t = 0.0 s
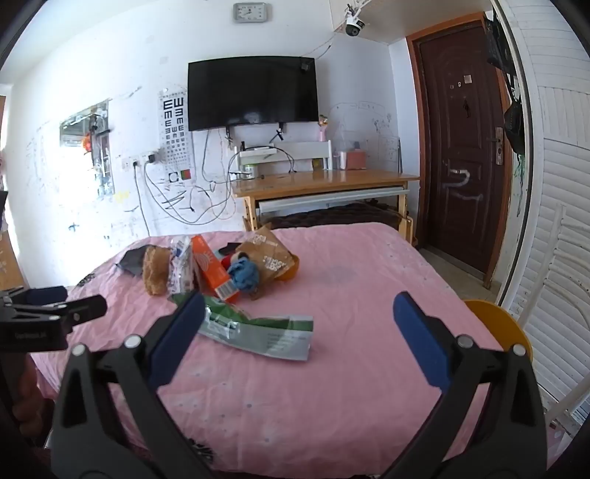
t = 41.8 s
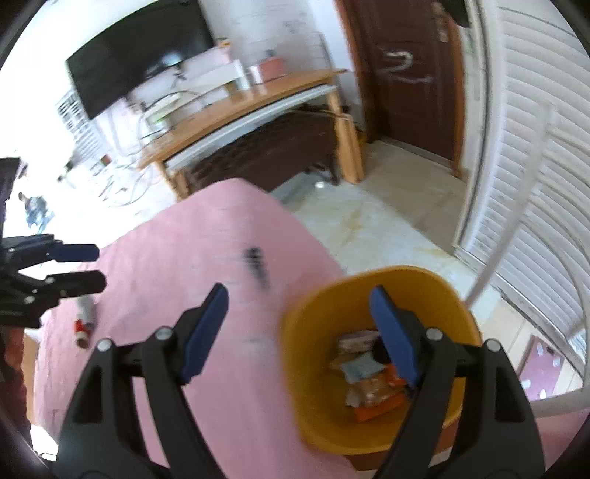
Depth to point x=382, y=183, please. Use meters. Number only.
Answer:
1.38
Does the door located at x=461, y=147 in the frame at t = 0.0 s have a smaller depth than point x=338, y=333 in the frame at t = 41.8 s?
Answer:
no
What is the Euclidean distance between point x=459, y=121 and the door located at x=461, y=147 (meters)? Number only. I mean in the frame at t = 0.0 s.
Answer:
0.22
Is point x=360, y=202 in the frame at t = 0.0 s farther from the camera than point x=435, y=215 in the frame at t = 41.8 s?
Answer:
yes
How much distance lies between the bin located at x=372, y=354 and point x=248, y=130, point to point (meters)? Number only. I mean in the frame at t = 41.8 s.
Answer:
1.42
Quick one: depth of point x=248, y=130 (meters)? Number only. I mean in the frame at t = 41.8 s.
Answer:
1.36
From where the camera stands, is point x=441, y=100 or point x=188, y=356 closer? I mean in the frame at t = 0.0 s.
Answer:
point x=188, y=356
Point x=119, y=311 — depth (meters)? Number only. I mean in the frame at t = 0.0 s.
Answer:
0.20
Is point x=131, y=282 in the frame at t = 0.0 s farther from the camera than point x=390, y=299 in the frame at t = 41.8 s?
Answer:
yes
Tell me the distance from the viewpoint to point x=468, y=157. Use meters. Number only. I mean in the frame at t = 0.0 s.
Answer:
1.30
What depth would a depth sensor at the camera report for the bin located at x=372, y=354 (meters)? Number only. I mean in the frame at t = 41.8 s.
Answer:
0.35
